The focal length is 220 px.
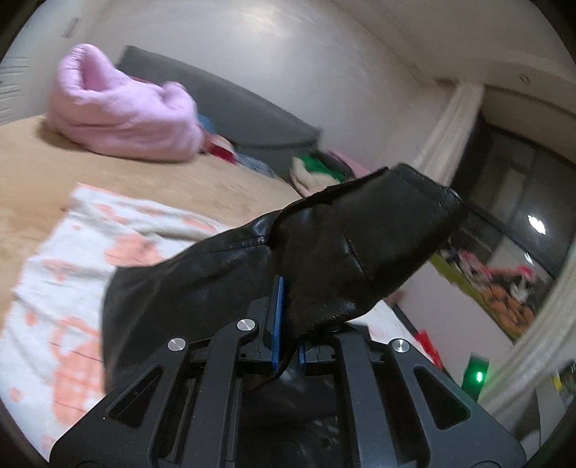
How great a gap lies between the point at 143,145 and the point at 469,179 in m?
3.36

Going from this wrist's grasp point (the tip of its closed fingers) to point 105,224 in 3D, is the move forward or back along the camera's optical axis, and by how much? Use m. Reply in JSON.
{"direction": "forward", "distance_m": 0.198}

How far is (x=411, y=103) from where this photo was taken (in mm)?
2298

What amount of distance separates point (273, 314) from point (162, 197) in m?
0.65

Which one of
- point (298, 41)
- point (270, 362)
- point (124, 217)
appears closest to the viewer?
point (270, 362)

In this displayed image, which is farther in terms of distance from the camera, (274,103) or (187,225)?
(274,103)

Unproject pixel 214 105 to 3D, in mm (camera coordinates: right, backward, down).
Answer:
(-626, -1606, -1055)

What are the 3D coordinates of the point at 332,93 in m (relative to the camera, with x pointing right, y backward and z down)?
(0.482, -2.021, -1.446)

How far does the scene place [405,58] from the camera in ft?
6.06

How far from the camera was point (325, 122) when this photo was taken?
7.054 ft

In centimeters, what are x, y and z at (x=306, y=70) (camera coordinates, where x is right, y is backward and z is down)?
(19.1, -183.0, -161.2)

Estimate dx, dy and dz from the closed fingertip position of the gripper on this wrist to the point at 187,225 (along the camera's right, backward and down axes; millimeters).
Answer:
(-241, -368, -42)

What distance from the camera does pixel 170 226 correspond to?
0.46 m

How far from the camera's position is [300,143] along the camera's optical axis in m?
1.99

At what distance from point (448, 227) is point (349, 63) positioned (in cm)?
266.9

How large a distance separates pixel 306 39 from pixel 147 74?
1.58m

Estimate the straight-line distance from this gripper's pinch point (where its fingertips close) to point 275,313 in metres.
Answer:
0.04

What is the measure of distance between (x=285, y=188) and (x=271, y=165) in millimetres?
374

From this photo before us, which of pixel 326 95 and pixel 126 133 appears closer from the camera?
pixel 126 133

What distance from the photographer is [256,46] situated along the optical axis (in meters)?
1.58

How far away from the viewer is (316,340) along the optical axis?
80mm

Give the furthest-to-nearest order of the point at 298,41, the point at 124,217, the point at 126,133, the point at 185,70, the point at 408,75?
the point at 408,75
the point at 298,41
the point at 185,70
the point at 126,133
the point at 124,217

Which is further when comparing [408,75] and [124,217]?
[408,75]

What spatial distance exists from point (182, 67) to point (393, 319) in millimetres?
2268

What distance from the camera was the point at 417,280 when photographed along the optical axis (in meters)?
1.72

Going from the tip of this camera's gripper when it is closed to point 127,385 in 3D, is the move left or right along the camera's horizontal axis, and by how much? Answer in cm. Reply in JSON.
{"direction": "left", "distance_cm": 4.9}

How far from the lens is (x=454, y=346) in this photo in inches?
47.12
